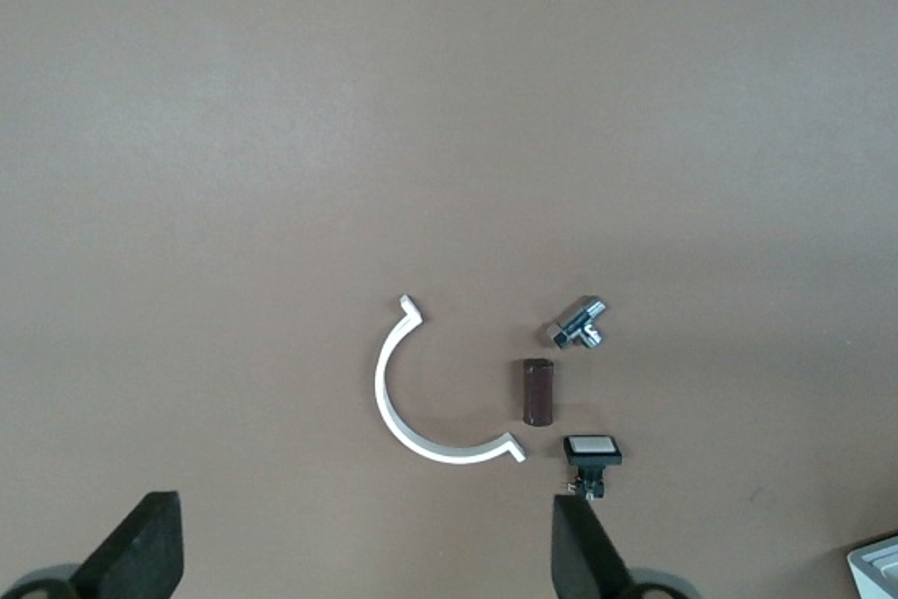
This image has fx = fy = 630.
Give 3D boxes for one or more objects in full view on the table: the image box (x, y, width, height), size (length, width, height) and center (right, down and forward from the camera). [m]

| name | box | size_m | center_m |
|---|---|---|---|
| white curved plastic part | [375, 295, 151, 169] | [0.196, 0.094, 0.024] | [-0.019, 0.100, 0.626] |

